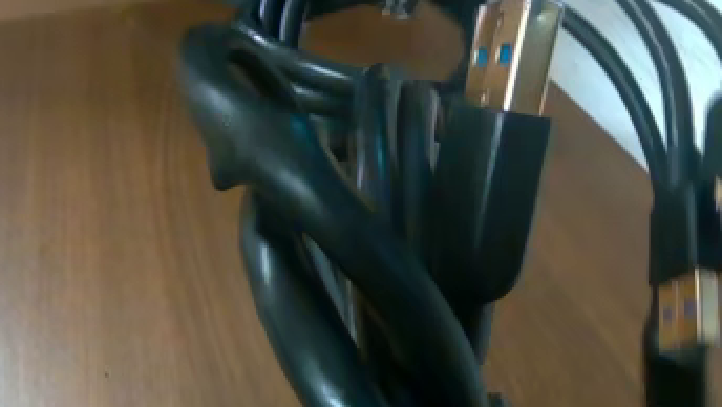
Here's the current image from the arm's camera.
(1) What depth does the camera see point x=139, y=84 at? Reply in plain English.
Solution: That's 76.3 cm.
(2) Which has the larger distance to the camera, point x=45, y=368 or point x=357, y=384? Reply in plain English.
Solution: I'd go with point x=45, y=368.
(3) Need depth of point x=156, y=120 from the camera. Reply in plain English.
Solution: I'd say 71.2 cm.
